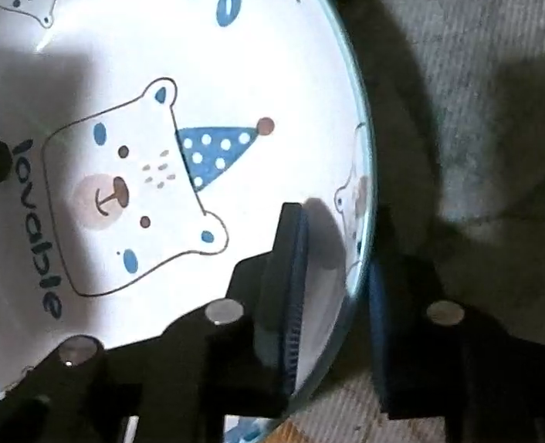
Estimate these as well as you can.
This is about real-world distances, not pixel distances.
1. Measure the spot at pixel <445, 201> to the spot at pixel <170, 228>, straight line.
~85 millimeters
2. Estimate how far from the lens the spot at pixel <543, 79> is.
~116 millimeters
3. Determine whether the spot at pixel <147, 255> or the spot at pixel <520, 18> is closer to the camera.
The spot at pixel <520, 18>
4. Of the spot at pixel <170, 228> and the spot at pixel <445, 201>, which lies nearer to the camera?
The spot at pixel <445, 201>
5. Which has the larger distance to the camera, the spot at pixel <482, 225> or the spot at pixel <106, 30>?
The spot at pixel <106, 30>
